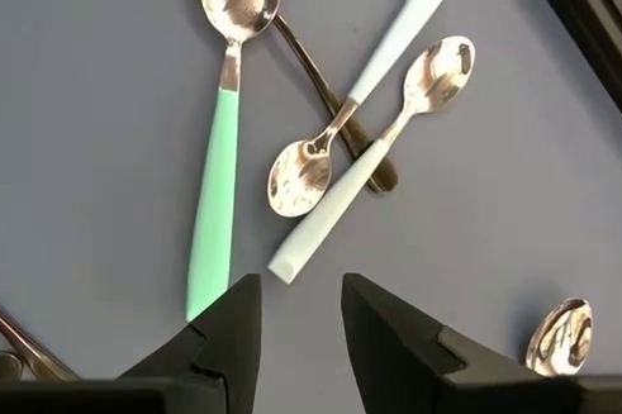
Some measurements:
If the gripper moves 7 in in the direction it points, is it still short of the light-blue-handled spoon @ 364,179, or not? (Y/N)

N

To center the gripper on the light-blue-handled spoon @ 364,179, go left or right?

right

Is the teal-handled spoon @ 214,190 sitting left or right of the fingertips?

left

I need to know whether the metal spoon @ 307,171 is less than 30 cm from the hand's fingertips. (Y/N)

Y

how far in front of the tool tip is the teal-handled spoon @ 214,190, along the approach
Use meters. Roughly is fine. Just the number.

0.10

